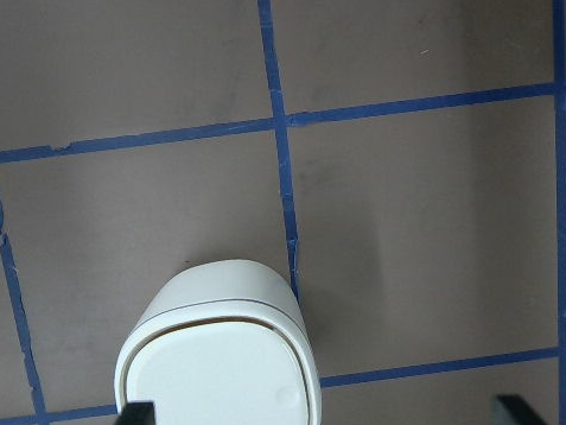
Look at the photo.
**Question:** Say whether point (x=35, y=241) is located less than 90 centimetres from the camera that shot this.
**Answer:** Yes

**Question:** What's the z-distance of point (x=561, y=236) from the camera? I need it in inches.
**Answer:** Depth: 19.2 inches.

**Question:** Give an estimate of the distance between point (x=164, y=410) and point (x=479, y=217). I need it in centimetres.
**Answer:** Estimated: 30.5 centimetres.

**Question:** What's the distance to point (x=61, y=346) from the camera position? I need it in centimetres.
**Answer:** The camera is 48.8 centimetres from point (x=61, y=346).

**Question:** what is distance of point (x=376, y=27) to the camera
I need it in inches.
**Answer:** Point (x=376, y=27) sits about 17.5 inches away.

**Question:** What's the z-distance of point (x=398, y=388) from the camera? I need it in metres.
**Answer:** It's roughly 0.510 metres from the lens.

